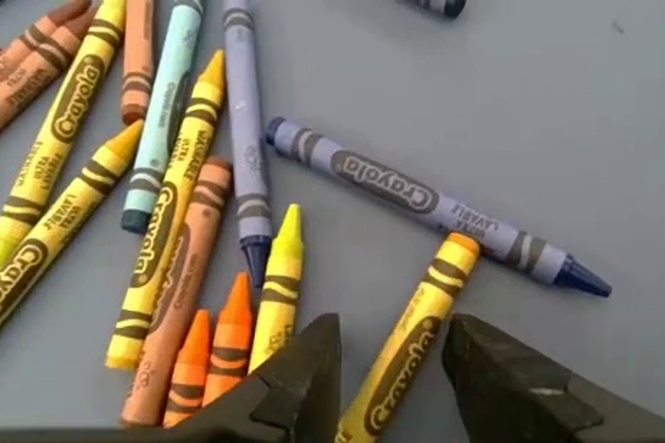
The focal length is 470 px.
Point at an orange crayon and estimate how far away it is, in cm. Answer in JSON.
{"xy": [229, 360], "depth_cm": 10.9}
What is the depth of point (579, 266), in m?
0.105
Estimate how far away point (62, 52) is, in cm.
14.6
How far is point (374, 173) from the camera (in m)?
0.118
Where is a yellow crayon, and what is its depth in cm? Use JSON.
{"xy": [200, 121], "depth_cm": 12.8}
